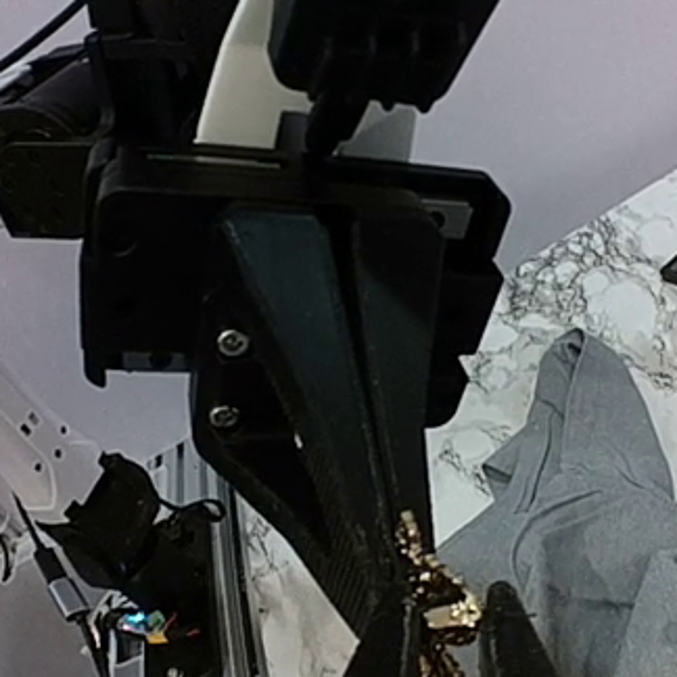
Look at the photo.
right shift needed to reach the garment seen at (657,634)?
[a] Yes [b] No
a
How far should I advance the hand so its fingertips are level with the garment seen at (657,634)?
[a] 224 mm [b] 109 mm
b
